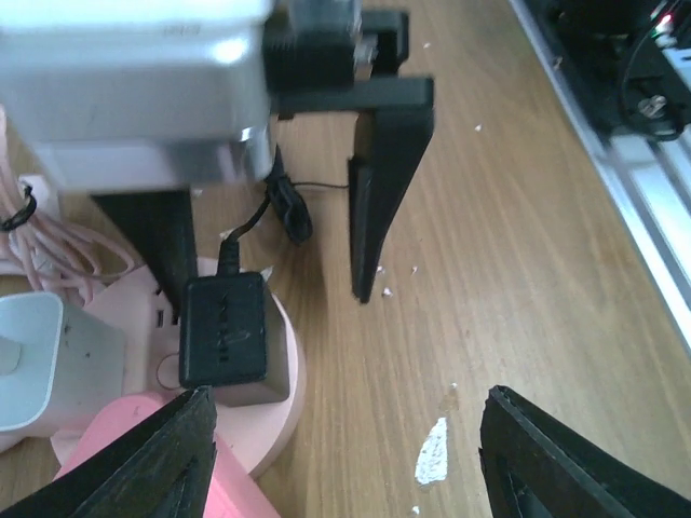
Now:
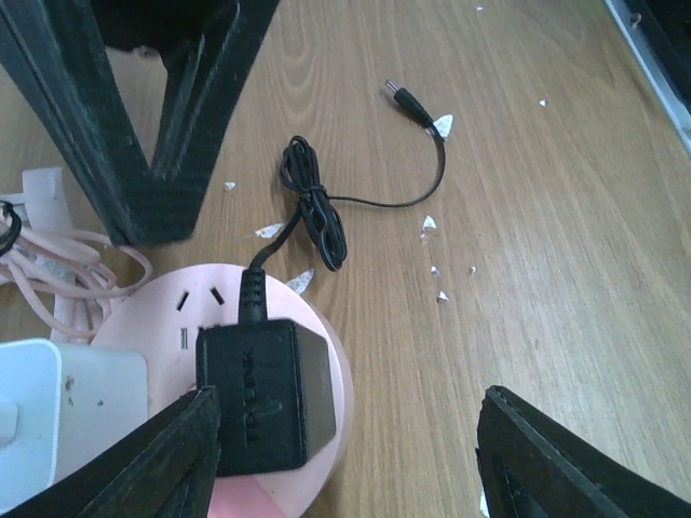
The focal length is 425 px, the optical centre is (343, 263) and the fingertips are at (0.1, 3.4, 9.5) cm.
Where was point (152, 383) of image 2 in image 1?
[129, 354]
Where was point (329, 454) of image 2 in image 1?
[282, 413]
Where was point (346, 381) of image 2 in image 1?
[299, 358]
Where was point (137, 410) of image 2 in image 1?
[116, 374]
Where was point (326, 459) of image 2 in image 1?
[279, 416]
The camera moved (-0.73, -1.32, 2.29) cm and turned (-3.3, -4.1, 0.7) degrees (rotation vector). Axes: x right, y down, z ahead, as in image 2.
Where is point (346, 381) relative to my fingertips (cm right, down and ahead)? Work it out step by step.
Same point in image 1: (299, 358)
Lens distortion: small
Without the rotation = (299, 358) rotated by (3.3, 4.1, -0.7) degrees = (331, 333)
Parallax in y = 333 − 381 = -48 px
Pixels from centre = 333 − 263 = 70 px
Depth = (focal length × move down − pixels from centre × move ahead) / parallax = (425 × (-1.32) − 70 × 2.29) / (-48) = (-561 − 160.3) / (-48) = -721.3 / (-48) = 15.0 cm
Right of the camera = (x − centre x) × depth / focal length = (346 − 343) × 15.0 / 425 = 0.1 cm
Down from the camera = (y − centre y) × depth / focal length = (381 − 263) × 15.0 / 425 = 4.2 cm
From the fingertips = (right, down, depth) − fingertips = (0.1, 4.2, 15.0) − (0.1, 3.4, 9.5) = (0.0, 0.8, 5.5) cm
Between the fingers? no
